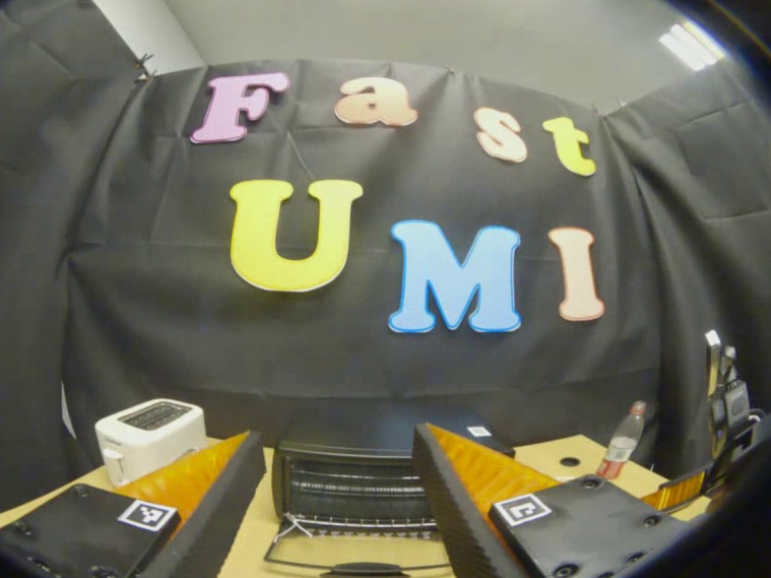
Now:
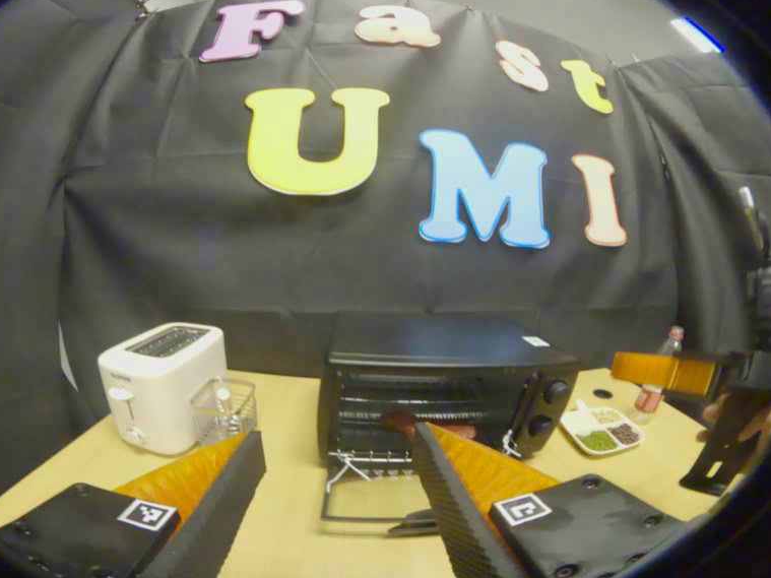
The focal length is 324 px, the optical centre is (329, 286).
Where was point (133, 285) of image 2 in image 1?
[129, 359]
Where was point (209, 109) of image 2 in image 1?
[198, 196]
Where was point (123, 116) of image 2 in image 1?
[121, 195]
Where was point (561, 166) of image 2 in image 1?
[536, 244]
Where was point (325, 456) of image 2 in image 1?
[280, 516]
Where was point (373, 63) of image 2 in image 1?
[350, 148]
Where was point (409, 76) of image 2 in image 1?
[385, 160]
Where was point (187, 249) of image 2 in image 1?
[176, 331]
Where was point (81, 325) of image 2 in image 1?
[82, 390]
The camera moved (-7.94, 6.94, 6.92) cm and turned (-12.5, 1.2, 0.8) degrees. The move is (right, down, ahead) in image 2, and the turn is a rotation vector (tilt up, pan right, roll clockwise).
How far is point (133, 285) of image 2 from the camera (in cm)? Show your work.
Same point in image 1: (129, 359)
Lens distortion: too large to triangulate
Depth ≈ 71.4 cm
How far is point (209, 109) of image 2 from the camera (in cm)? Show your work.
Same point in image 1: (198, 196)
Lens distortion: too large to triangulate
Depth ≈ 66.1 cm
